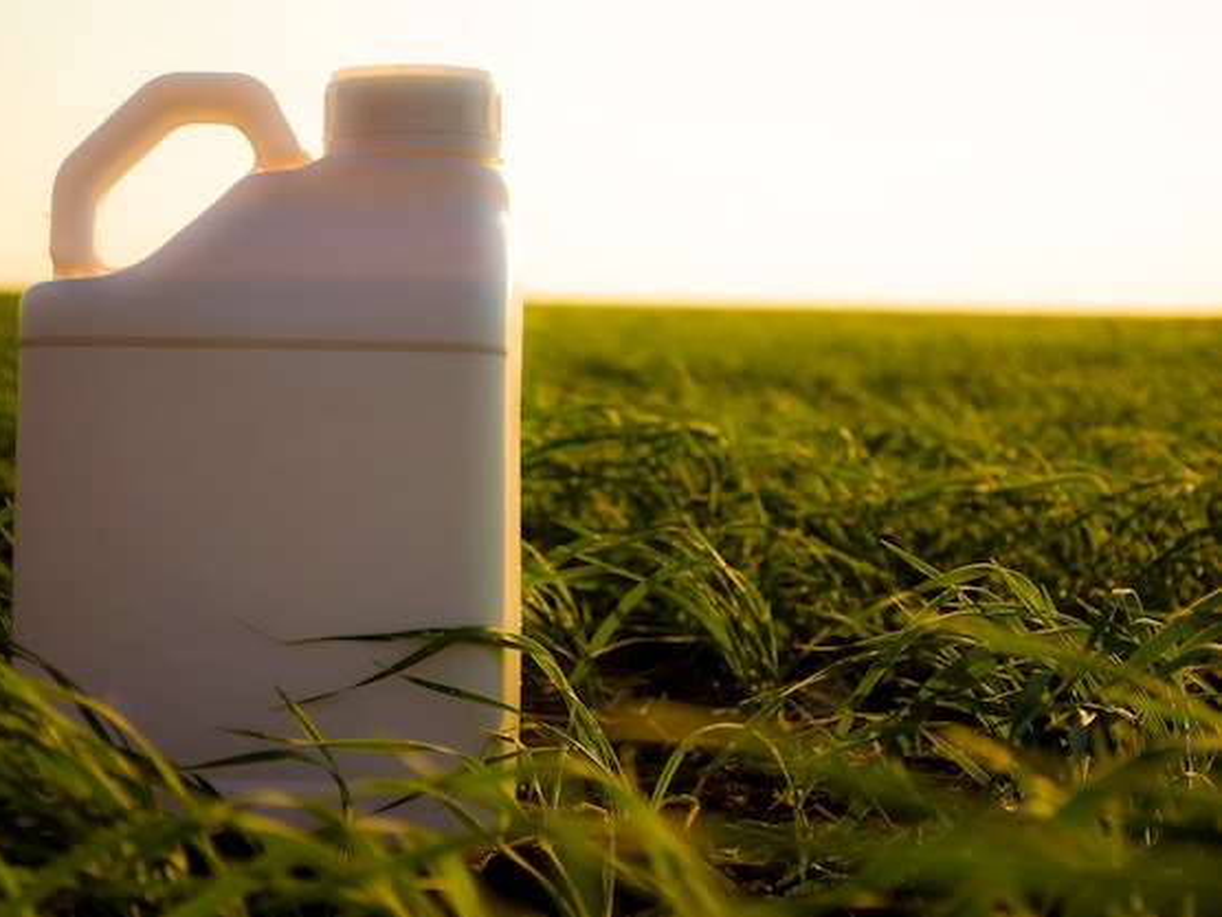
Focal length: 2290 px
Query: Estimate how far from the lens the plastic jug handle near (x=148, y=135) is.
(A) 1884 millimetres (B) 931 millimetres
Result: B
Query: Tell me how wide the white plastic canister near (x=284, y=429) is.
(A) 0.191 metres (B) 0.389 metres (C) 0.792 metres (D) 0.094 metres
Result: A
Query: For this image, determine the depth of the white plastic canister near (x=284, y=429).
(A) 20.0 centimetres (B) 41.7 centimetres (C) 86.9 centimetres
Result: C
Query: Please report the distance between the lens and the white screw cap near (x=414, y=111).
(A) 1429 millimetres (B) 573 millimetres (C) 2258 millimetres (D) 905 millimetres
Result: D
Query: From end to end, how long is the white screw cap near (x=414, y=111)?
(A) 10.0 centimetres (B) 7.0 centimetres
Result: B
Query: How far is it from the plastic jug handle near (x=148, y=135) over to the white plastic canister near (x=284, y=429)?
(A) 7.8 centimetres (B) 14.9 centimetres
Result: B
